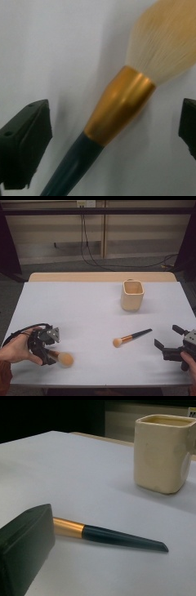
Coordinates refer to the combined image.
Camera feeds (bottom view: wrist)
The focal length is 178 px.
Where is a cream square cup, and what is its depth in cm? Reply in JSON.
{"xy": [165, 452], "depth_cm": 24.9}
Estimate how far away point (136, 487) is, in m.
0.310
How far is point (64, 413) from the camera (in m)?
1.226
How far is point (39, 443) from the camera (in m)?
0.535
